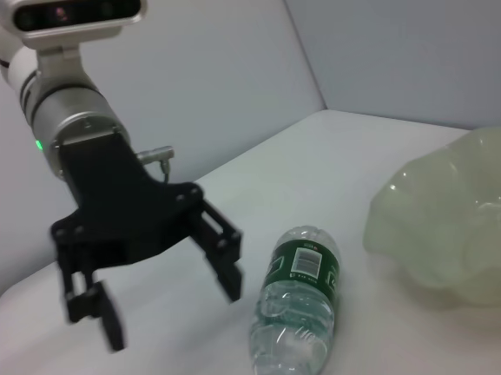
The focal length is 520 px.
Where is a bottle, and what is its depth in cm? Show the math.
Position in the image: (294, 305)
Endpoints: (256, 307), (334, 316)
Apparent size = sqrt((334 - 256)^2 + (316 - 307)^2) = 79 px
Actual size: about 5.8 cm
Depth = focal length * actual size / apparent size = 520 * 5.8 / 79 = 38.2 cm
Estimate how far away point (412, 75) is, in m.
0.66
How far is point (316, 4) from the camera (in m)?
0.77
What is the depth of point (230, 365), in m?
0.43
